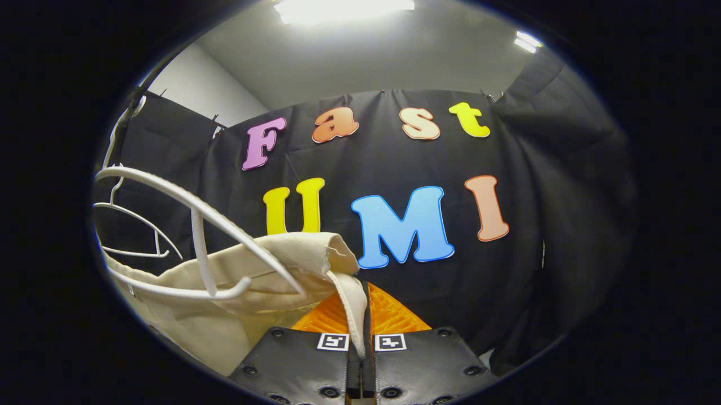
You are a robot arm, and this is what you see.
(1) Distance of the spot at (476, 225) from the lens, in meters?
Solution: It's 0.57 meters away.
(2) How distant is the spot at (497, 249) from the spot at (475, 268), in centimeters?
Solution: Just about 12 centimeters.
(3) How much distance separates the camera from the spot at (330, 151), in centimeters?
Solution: Its depth is about 74 centimeters.
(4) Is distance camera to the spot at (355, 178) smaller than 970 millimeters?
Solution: yes
